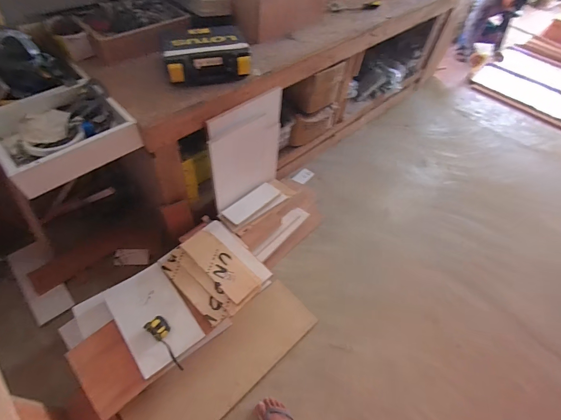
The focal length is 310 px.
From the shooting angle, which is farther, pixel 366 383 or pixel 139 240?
pixel 139 240

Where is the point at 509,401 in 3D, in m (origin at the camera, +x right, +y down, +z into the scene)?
(1.056, 0.892, 1.458)

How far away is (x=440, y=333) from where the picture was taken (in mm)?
1674

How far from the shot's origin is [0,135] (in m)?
1.002

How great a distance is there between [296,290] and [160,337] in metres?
0.662

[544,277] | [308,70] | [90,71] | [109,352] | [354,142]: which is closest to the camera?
[109,352]

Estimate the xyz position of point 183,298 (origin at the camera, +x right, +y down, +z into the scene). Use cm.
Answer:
(-40.9, 37.3, 127.1)

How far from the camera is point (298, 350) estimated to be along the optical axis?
1.442m

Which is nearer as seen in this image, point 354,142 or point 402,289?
point 402,289

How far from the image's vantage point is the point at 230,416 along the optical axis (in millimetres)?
1301

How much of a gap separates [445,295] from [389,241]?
0.419 metres

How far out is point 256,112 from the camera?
1.417 metres

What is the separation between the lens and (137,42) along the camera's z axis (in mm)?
1322

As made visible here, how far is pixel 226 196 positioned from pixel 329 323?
0.796 meters

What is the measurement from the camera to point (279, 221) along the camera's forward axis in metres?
1.692

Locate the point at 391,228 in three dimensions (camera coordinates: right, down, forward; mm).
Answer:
(688, 116, 1968)

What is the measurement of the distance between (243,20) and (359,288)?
5.030ft

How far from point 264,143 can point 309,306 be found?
0.841 metres

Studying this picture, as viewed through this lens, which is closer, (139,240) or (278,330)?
(278,330)

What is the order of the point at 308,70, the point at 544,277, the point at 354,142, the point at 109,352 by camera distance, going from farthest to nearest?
the point at 354,142
the point at 544,277
the point at 308,70
the point at 109,352

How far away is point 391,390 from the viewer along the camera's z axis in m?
1.446

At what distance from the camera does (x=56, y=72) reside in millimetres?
1151

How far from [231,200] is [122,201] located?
629 mm
